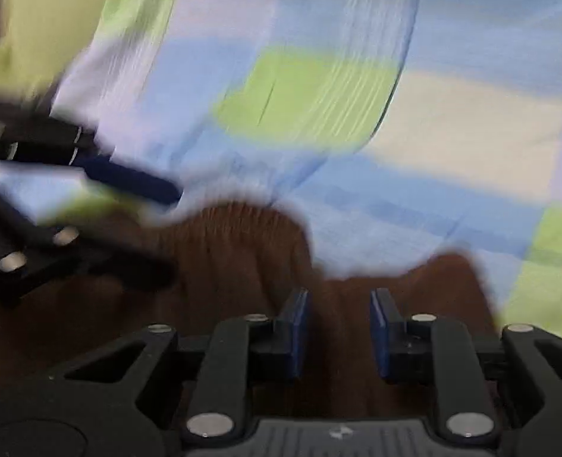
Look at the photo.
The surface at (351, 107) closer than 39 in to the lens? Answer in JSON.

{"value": true}

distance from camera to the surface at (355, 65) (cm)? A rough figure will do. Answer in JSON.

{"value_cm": 43}

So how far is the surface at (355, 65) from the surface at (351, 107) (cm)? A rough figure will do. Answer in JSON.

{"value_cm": 5}

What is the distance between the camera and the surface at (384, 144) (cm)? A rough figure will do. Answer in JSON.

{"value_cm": 36}

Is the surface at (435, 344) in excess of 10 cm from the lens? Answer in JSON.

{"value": false}

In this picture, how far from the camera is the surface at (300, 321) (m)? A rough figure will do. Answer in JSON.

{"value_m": 0.11}

